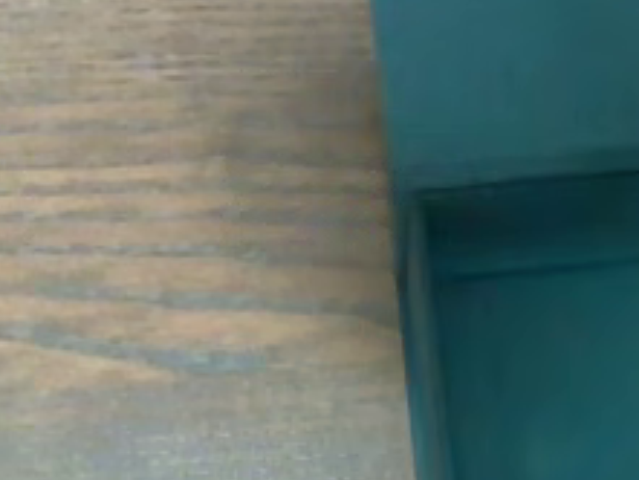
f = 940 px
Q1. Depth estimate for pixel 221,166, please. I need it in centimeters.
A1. Looks like 30.6 cm.

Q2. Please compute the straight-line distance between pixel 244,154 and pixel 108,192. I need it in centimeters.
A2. About 4.5 cm apart.

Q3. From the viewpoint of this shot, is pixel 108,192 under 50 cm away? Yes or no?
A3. Yes.

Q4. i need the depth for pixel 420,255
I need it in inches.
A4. It's roughly 8.5 in from the lens.

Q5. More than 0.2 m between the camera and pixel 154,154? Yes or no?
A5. Yes.

